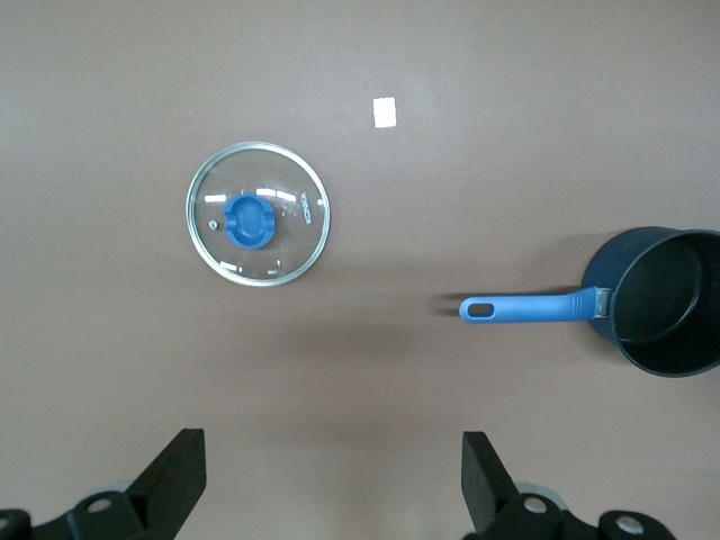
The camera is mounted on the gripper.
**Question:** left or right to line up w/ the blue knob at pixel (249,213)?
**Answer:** My answer: left.

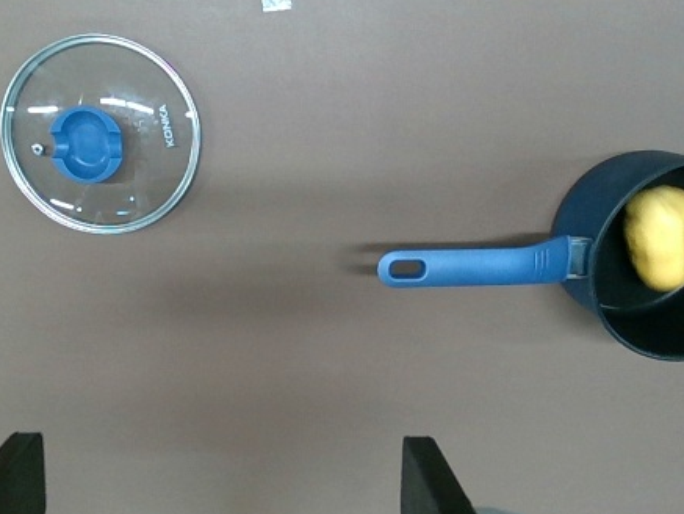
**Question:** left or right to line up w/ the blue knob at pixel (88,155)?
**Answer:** My answer: left.

